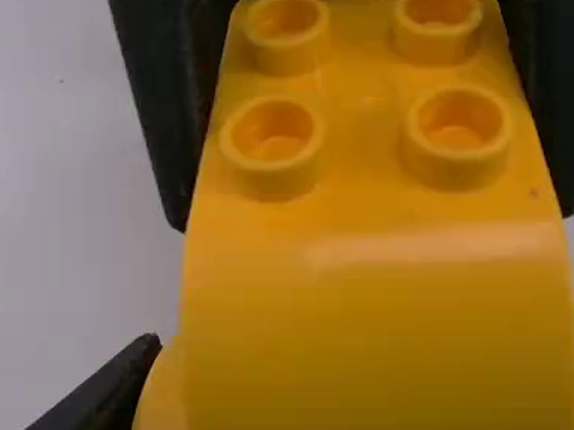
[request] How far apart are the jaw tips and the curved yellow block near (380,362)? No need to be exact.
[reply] 2 inches
